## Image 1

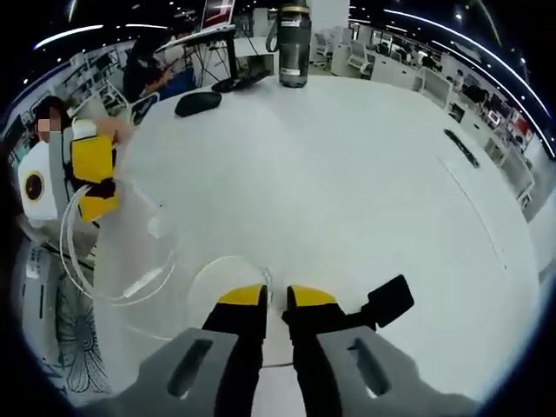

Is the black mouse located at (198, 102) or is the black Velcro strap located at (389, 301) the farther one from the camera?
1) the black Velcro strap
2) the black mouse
2)
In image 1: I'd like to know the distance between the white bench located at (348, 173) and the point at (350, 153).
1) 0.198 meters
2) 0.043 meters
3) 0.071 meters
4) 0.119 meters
2)
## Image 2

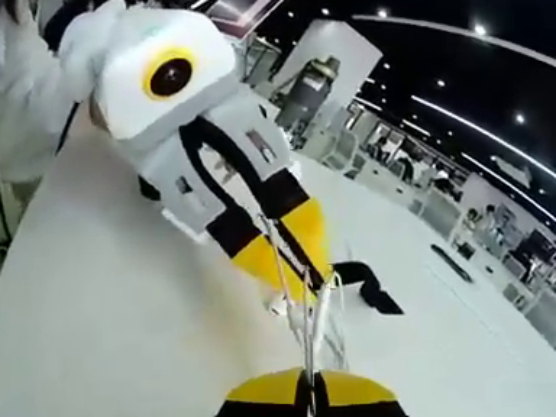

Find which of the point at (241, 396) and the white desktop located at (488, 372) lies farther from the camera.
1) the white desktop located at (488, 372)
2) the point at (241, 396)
1)
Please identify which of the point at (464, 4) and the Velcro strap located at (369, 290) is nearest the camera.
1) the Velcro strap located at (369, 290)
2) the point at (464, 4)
1)
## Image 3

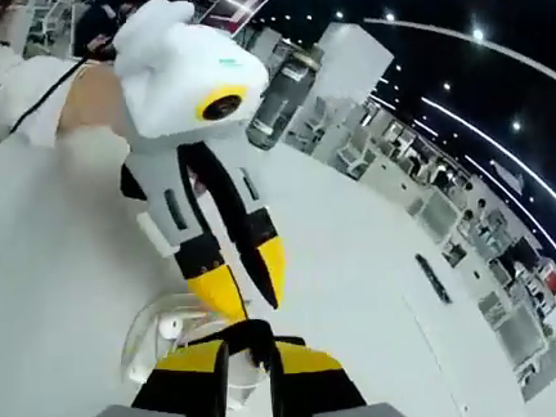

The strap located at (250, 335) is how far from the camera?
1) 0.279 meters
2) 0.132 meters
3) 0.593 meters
2)
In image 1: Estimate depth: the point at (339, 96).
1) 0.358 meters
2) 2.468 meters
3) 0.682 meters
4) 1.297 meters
1)
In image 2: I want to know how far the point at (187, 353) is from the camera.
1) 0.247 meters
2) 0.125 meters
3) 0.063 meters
2)
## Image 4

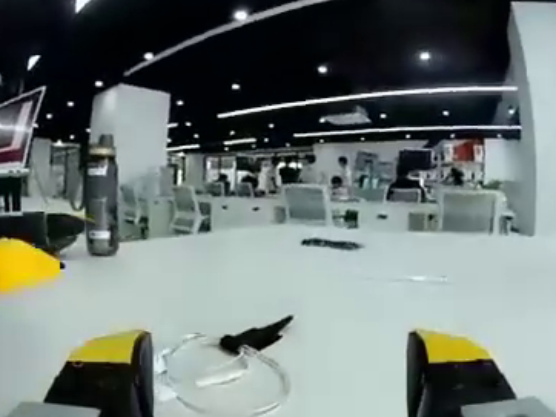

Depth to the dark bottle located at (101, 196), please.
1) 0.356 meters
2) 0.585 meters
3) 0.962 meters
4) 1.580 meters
2)
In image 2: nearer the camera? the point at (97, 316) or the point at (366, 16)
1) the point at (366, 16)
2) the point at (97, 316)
2)
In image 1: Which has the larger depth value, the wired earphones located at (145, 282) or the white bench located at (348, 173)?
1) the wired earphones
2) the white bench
2)
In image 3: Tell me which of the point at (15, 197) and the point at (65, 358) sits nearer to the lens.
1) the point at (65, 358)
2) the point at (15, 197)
1)
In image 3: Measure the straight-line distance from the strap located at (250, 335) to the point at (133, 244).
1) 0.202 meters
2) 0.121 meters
2)
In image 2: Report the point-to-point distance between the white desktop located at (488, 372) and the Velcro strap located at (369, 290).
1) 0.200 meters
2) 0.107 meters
1)
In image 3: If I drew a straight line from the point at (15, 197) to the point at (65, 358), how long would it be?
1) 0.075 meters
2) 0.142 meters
2)
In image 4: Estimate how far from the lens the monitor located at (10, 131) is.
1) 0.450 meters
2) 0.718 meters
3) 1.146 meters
2)
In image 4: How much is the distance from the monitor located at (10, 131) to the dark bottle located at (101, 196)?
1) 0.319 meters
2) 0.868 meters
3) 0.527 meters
3)
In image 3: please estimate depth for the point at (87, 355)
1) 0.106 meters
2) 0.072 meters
1)
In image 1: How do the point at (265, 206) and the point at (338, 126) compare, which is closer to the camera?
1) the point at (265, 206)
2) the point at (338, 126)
1)
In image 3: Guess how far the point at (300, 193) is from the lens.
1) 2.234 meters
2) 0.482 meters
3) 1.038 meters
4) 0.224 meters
2)
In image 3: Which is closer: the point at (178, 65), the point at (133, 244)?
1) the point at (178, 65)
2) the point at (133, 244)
1)
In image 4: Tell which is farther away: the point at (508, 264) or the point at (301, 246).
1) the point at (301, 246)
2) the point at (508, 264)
1)
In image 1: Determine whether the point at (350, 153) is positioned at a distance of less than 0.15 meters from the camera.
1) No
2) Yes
1)
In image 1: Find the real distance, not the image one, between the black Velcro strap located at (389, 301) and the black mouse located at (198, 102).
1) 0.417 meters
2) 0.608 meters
1)
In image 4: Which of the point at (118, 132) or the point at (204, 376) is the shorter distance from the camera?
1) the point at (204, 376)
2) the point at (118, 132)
1)
